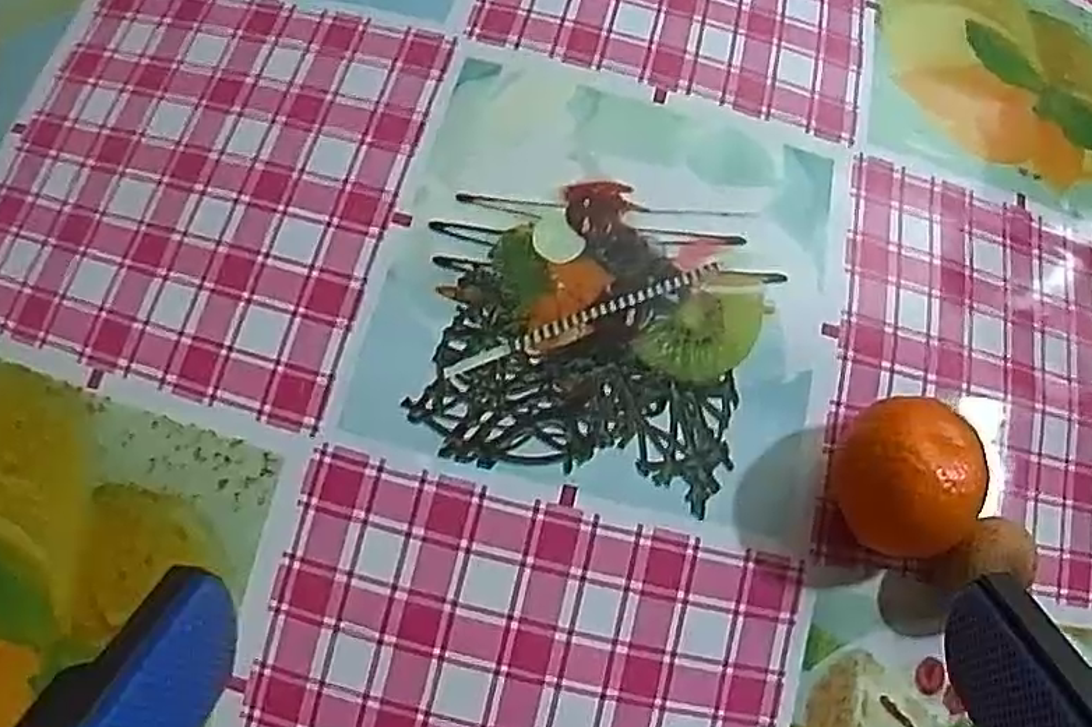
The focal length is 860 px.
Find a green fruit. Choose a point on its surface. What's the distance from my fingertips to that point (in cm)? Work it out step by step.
Where the fingertips would meet: pixel (581, 545), depth: about 13.1 cm
Green fruit: pixel (711, 330), depth: about 22.0 cm
Forward = object depth - fingertip depth = 22.0 - 13.1 = 8.9 cm
Right of the fingertips: about 3.3 cm
Down from the fingertips: about -3.3 cm
Straight-line distance = sqrt(forward^2 + right^2 + down^2) = sqrt(8.9^2 + 3.3^2 + (-3.3)^2) = 10.0 cm
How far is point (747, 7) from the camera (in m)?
0.260
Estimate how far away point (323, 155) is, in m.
0.223
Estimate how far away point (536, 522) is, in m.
0.196
